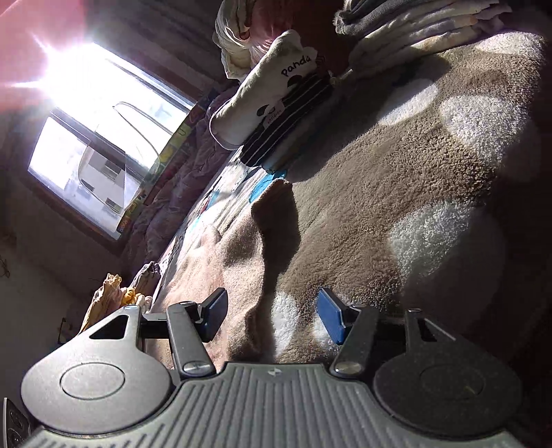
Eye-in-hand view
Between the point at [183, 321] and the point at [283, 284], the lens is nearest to the point at [183, 321].
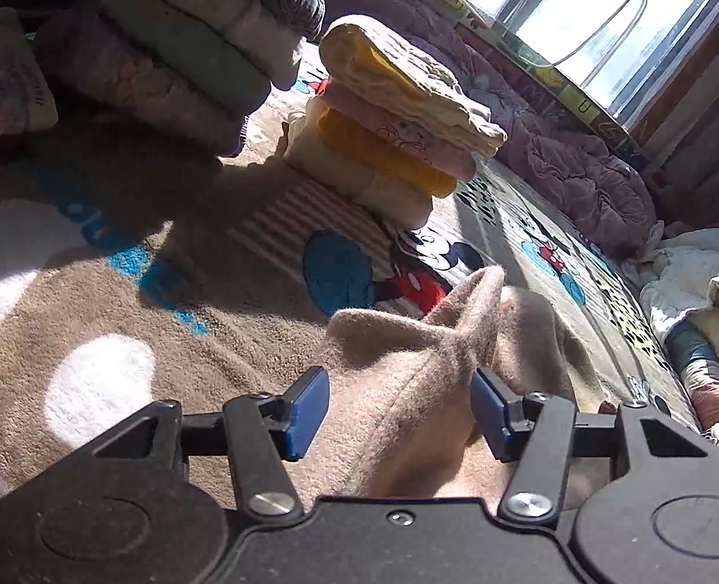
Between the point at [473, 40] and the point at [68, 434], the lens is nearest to the point at [68, 434].
